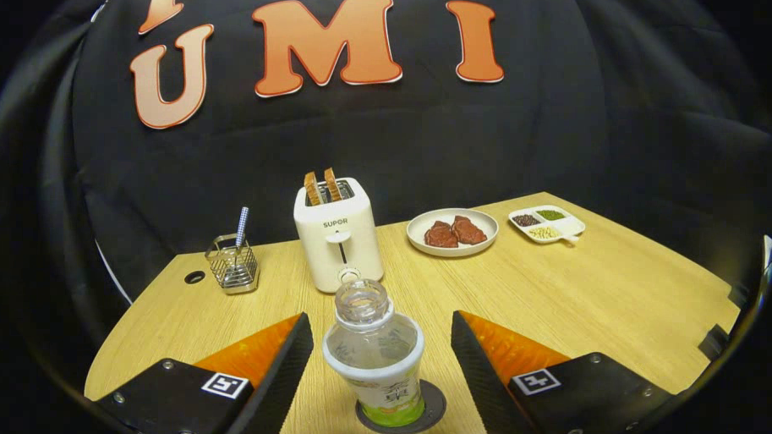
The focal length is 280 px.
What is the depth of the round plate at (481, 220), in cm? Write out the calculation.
Real size ≈ 19.8 cm
Opposite edges: (407, 232), (497, 232)
Size in the image = 497 − 407 = 90 px
Distance = focal length × real size ÷ size in the image = 280 × 19.8 ÷ 90 = 61.6 cm
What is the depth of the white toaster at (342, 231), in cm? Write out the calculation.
Real size ≈ 11.5 cm
Opposite edges: (302, 243), (374, 223)
Size in the image = √((374 − 302)² + (243 − 223)²) = 75 px
Distance = focal length × real size ÷ size in the image = 280 × 11.5 ÷ 75 = 42.9 cm
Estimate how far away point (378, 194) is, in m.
0.72
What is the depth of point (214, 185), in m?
0.64
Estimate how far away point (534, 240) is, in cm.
50.1
